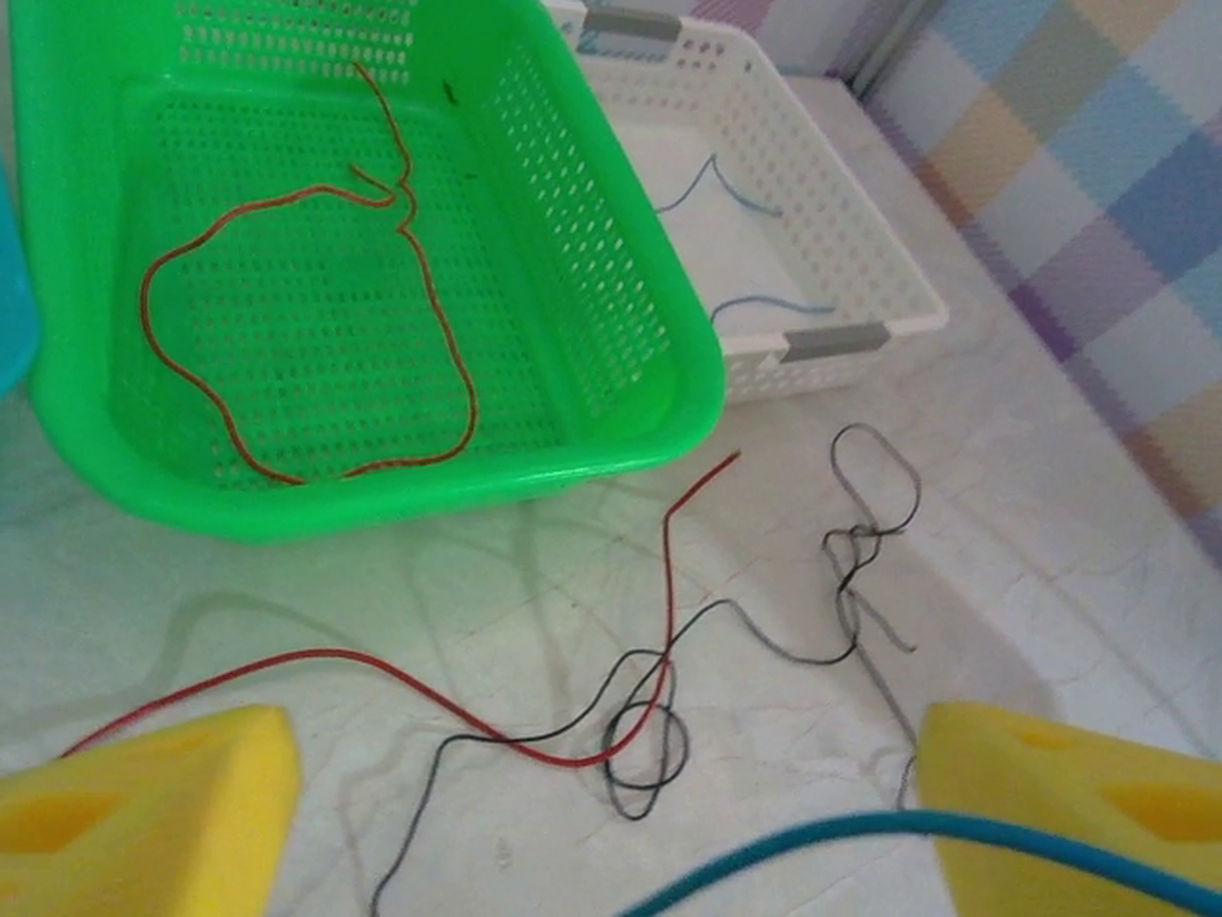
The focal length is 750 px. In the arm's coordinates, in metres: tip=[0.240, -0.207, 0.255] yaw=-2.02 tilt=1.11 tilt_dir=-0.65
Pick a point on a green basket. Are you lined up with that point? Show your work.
Green basket: pixel (573, 249)
Where the gripper would land if it went straight down: (367, 909)
Gap right in the picture ≈ 0.051 m
Gap up in the picture ≈ 0.312 m
Picture right, in the arm's axes = (cos(yaw), sin(yaw)) = (cos(-2.02), sin(-2.02)) = (-0.434, -0.901)
Picture up, in the arm's axes = (-sin(yaw), cos(yaw)) = (0.901, -0.434)
Move = gap right × picture right + gap up × picture up = 0.051 × (-0.434, -0.901) + 0.312 × (0.901, -0.434) = (0.259, -0.181) m
Goal = tip + move = (0.240, -0.207) + (0.259, -0.181) = (0.499, -0.388) m
Length of the move = √(0.259² + (-0.181)²) = 0.316 m
Lined up (within 0.02 m)? 0.316 ≥ 0.02, so no
